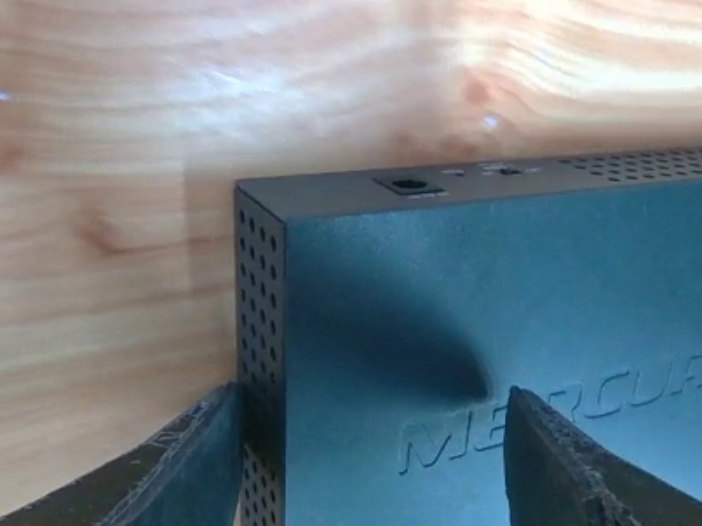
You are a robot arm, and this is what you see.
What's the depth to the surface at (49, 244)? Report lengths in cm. The depth is 12.6 cm.
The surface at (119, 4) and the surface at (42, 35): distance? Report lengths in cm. Just about 1.2 cm.
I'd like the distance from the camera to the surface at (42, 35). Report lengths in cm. About 11.5 cm.
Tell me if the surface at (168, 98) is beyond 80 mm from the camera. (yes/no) yes
